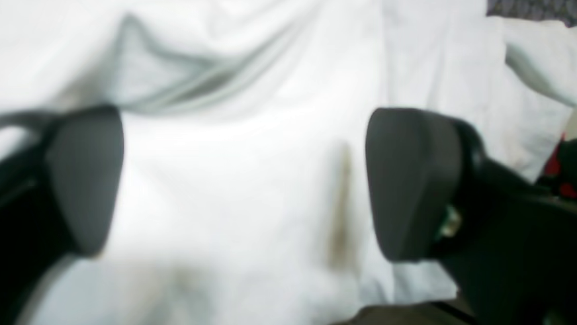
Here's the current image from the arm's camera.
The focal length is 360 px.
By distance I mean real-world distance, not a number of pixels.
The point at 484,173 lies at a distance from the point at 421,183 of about 1.1 cm.
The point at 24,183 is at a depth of 6.1 cm.
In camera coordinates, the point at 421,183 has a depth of 7.5 cm.
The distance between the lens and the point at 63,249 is 7.4 cm.
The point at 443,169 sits 7.2 cm from the camera.
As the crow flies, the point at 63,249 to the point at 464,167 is 8.5 cm.
